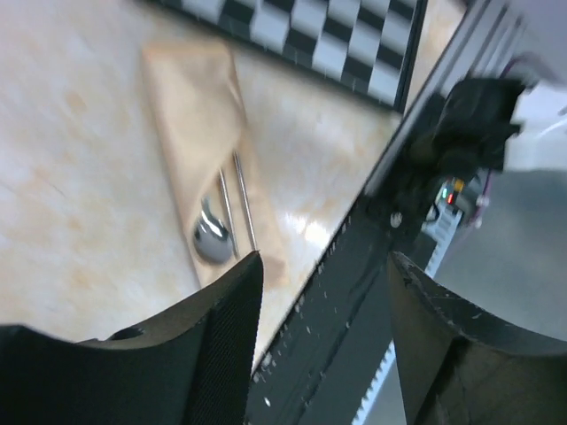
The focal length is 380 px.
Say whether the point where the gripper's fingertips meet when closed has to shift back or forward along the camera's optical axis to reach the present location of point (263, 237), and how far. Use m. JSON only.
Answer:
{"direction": "forward", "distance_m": 0.251}

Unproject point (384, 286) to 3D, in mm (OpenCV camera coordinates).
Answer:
(115, 83, 422)

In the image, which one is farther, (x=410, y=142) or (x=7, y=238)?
(x=410, y=142)

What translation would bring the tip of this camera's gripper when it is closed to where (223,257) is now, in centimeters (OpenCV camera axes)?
(-7.1, 2.2, 21.4)

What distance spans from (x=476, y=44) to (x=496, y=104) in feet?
0.853

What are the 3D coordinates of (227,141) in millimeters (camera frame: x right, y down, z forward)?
(-55, -71, 390)

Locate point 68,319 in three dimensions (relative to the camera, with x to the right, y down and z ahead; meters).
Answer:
(-0.181, 0.091, 0.344)

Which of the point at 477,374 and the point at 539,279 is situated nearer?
the point at 477,374

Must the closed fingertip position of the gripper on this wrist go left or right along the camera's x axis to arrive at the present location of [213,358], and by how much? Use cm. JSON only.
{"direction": "left", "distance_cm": 3.1}

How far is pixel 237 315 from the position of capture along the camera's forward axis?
0.107 m

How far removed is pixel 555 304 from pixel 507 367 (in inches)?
22.59

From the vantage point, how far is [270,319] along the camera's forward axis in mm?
389

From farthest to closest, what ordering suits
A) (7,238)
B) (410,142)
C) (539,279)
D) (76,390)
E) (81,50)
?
(539,279) > (410,142) > (81,50) > (7,238) > (76,390)

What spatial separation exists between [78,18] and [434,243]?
44.1 centimetres

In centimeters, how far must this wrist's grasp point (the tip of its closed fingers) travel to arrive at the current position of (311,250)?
26.4

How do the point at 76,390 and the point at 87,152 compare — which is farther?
the point at 87,152

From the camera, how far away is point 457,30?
0.514m

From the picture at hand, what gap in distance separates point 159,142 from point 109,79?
0.074 meters

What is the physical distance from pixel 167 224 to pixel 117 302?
8.1 centimetres

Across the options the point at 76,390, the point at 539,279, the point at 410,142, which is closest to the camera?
the point at 76,390

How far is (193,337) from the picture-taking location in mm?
75

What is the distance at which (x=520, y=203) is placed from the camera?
49.9 cm

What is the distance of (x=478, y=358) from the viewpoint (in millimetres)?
58

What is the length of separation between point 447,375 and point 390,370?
1.233 feet

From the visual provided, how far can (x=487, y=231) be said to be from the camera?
0.477 meters

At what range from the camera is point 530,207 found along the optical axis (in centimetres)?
50.2

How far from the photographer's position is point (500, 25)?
53.8cm
